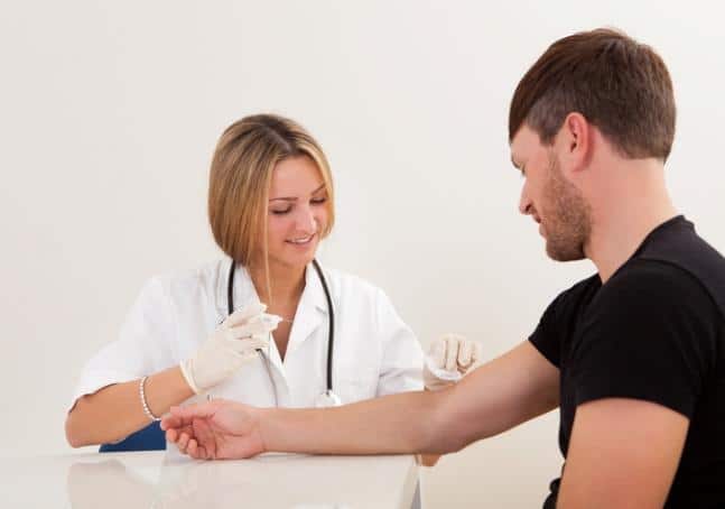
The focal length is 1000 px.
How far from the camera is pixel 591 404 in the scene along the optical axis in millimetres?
1140

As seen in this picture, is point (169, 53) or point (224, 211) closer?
point (224, 211)

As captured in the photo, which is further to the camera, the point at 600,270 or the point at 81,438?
the point at 81,438

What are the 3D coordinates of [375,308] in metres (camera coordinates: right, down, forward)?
(0.03, 0.12, 2.26)

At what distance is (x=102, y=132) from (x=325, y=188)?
910mm

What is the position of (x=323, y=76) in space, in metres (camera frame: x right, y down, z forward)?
(-0.11, -0.48, 2.67)

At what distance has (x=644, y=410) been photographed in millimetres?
1103

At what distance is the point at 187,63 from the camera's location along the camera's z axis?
2748mm

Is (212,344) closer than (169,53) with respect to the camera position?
Yes

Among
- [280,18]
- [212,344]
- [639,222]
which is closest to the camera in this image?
[639,222]

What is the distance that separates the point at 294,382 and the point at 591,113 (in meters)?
1.07

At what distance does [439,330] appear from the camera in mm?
2641

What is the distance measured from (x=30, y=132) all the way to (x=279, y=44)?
0.76 m

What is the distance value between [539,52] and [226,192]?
0.94 meters

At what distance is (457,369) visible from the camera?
6.48 ft

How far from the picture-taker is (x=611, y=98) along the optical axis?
1312 mm

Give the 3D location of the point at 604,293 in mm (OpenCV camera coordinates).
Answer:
(285, 45, 1172)

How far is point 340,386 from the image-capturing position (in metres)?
2.18

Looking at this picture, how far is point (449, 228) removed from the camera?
262 centimetres

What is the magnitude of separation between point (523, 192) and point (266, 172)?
0.83 metres

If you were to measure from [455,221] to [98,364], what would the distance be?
102 centimetres

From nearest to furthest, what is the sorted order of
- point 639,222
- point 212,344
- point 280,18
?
point 639,222, point 212,344, point 280,18

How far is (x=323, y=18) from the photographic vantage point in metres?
2.67
